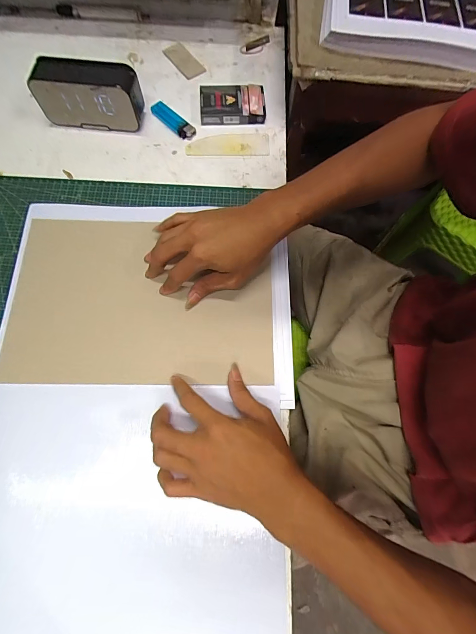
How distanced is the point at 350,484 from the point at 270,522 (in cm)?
17.9

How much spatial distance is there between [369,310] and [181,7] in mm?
605

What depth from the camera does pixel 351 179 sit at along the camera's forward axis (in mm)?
334

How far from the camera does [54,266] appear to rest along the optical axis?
397 mm

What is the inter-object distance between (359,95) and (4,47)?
616 mm

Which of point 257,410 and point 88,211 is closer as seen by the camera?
point 257,410

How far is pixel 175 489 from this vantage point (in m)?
0.290

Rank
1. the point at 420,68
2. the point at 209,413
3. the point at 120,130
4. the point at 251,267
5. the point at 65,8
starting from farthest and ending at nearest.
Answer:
the point at 65,8, the point at 120,130, the point at 420,68, the point at 251,267, the point at 209,413

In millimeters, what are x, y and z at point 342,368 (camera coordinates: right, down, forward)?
(149, 74, 448)

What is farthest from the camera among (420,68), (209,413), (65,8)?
(65,8)

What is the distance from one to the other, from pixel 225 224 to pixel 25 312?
264 mm

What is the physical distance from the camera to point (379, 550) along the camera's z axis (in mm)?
253

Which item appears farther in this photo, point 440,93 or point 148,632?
point 440,93

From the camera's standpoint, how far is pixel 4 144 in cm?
46.8

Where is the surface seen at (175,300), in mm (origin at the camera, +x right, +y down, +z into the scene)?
(-76, -20, 380)

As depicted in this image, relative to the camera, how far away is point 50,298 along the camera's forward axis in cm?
38.7

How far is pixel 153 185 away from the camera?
449 mm

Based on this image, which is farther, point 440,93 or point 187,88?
point 187,88

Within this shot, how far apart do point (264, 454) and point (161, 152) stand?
444 millimetres

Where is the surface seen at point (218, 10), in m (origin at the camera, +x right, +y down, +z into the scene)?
(-0.034, -0.535, 0.547)

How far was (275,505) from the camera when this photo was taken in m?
0.258

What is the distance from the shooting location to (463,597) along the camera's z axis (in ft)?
0.820

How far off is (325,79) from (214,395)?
428 millimetres
